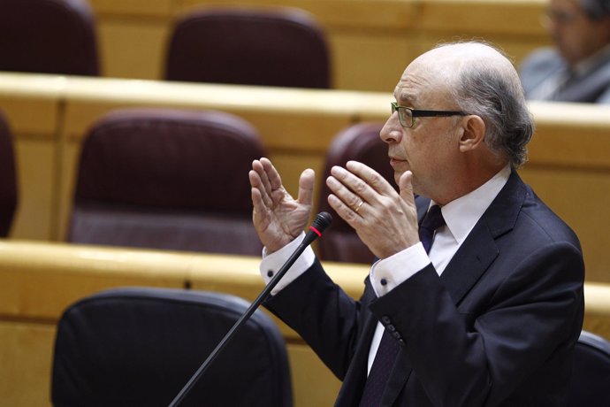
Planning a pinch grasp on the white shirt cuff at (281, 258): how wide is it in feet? Approx. 0.3 feet
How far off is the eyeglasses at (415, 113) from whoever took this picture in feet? Approx. 7.3 feet
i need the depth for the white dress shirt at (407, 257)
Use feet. Approx. 6.9 feet
